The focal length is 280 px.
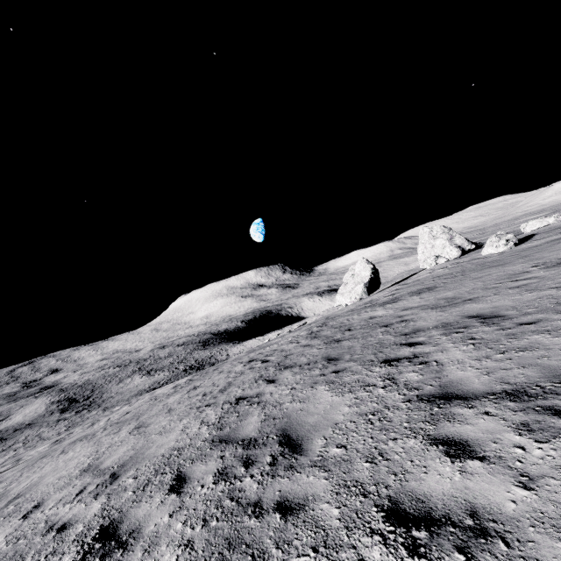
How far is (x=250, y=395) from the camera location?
7.76m

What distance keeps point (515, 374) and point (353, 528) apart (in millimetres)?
3264

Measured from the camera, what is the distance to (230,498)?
3.73 meters

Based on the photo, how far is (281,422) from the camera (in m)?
5.41

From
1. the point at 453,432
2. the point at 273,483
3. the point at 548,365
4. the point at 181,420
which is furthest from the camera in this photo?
the point at 181,420

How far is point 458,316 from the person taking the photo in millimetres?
8008

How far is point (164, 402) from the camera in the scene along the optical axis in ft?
40.5

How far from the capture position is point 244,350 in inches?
2862

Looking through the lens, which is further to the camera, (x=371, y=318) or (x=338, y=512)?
(x=371, y=318)

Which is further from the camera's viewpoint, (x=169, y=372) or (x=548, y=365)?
(x=169, y=372)

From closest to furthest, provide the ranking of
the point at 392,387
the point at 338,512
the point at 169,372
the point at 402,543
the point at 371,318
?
the point at 402,543, the point at 338,512, the point at 392,387, the point at 371,318, the point at 169,372

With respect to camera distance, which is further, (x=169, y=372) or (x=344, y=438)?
(x=169, y=372)

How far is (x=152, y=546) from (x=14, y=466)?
23.6m

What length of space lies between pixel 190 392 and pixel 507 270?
14510 mm

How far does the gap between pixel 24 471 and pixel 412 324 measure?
14.8 meters

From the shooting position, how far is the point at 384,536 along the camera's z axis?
8.11ft

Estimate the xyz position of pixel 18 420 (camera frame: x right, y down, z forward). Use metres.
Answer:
(-61.27, 32.74, 65.69)

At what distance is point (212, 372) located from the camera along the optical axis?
1636cm

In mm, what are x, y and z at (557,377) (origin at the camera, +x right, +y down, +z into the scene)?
(3665, 1279, 3705)

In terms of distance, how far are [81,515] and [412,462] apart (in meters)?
5.41

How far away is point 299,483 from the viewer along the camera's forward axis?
3.54 m

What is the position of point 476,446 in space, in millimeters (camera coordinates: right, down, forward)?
(2158, 1830, 3090)

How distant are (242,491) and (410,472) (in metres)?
2.20
